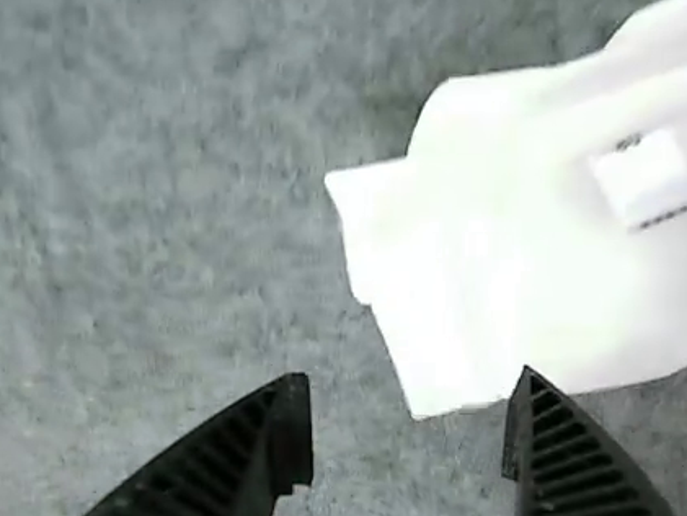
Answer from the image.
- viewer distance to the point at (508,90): 153 millimeters
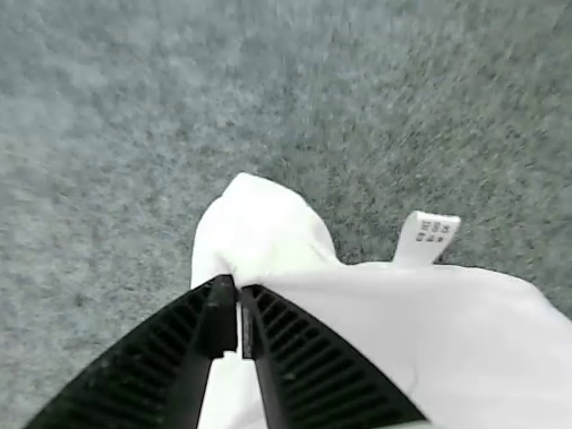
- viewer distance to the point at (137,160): 148 millimeters
